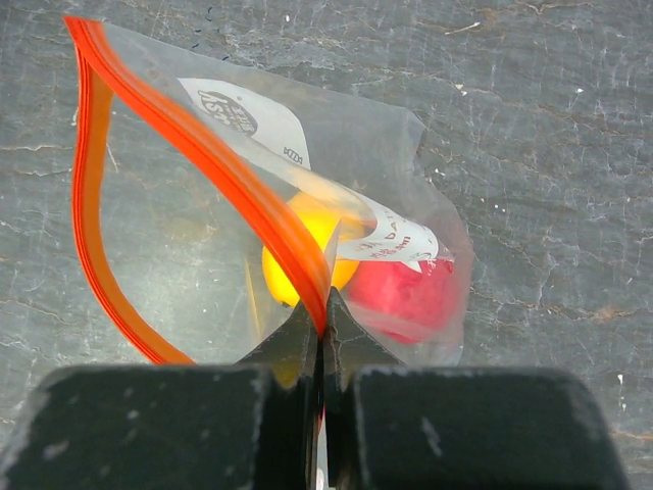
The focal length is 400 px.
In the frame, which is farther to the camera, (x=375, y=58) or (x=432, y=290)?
(x=375, y=58)

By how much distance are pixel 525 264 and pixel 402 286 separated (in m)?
0.123

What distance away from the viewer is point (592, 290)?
1.136 ft

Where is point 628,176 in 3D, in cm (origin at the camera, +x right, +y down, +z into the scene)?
(27.0, -6.3, 35.3)

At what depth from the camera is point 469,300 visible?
0.341 metres

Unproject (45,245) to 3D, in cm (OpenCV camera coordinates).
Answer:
(-23.2, -0.1, 32.6)

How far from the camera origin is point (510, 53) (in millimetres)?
353

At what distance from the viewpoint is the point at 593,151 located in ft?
1.156

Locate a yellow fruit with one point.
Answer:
(279, 278)

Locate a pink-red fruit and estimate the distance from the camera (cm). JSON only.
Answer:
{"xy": [400, 294], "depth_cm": 30.6}

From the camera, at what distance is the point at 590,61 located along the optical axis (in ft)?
1.169

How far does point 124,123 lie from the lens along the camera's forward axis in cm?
33.5

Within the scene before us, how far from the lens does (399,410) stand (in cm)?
3.2

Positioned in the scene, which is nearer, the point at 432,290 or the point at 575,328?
the point at 432,290

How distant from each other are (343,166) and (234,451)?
0.318 metres

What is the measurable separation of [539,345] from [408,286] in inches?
5.41

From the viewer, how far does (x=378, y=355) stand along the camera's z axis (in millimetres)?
85

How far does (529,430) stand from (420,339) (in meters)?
0.303

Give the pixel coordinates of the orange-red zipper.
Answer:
(219, 168)
